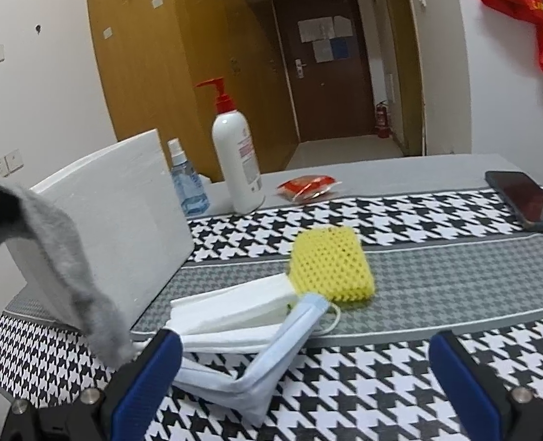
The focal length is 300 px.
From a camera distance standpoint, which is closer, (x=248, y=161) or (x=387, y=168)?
(x=248, y=161)

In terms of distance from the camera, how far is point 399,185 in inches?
15.94

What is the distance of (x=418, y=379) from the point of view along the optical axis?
152 mm

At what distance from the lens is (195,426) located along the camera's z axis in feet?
0.526

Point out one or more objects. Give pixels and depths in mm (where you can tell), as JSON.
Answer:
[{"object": "yellow mesh sponge", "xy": [333, 265]}, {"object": "white folded cloth", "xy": [236, 309], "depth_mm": 237}, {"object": "pale blue face mask", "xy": [256, 372], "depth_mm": 146}]

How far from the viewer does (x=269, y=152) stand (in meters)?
2.542

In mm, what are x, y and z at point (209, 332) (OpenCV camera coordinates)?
(-52, 89, 225)

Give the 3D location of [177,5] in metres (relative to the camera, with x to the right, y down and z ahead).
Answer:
(-0.506, -1.092, 1.164)

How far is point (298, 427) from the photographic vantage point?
0.147 meters

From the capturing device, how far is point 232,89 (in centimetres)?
184.9

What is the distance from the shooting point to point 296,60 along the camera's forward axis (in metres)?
3.407

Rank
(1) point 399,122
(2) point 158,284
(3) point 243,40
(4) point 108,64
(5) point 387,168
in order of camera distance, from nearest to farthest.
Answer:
1. (2) point 158,284
2. (5) point 387,168
3. (4) point 108,64
4. (3) point 243,40
5. (1) point 399,122

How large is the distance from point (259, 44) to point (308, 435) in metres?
2.963

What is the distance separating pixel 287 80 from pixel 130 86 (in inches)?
101.84

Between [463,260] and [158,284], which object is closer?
[463,260]

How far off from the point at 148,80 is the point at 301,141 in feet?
9.153

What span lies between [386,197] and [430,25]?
1553 mm

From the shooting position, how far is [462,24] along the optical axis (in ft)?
2.798
